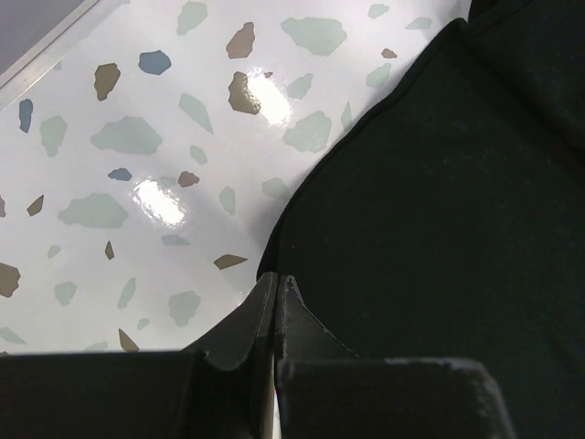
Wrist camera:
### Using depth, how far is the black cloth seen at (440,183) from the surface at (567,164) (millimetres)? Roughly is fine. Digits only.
86

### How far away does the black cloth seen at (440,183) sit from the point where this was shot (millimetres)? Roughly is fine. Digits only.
213

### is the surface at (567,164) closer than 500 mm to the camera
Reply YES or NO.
YES

